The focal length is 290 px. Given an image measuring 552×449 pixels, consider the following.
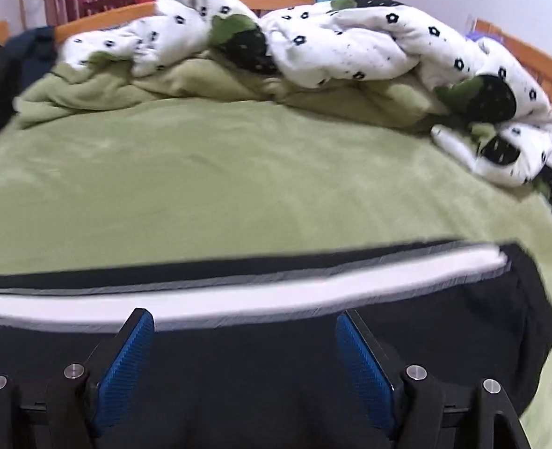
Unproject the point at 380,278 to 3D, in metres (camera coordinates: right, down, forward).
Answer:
(0.107, 0.053, 0.279)

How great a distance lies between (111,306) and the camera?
237 mm

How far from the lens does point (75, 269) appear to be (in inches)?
10.05

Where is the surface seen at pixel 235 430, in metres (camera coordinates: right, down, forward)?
(-0.027, 0.156, 0.178)

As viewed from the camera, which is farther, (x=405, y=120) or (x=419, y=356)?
(x=405, y=120)

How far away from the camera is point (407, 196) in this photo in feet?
1.373

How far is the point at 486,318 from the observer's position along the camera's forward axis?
0.774 ft

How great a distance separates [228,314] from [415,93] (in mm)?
574

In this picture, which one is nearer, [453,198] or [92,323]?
[92,323]

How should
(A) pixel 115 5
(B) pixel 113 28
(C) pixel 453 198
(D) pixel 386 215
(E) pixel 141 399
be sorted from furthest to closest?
1. (A) pixel 115 5
2. (B) pixel 113 28
3. (C) pixel 453 198
4. (D) pixel 386 215
5. (E) pixel 141 399

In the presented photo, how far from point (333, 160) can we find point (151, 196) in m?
0.294

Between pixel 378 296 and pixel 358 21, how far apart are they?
538 millimetres

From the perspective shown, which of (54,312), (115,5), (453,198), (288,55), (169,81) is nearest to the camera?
(54,312)

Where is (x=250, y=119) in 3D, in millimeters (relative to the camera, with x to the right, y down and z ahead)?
(-48, -212, 555)

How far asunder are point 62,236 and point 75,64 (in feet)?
1.855

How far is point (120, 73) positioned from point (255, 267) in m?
0.630

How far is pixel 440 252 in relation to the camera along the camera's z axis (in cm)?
29.2

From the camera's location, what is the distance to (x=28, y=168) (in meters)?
0.425

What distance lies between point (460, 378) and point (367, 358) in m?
0.217

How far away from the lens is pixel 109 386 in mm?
59

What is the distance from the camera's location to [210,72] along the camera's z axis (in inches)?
23.27

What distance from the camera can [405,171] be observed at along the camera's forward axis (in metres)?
0.474
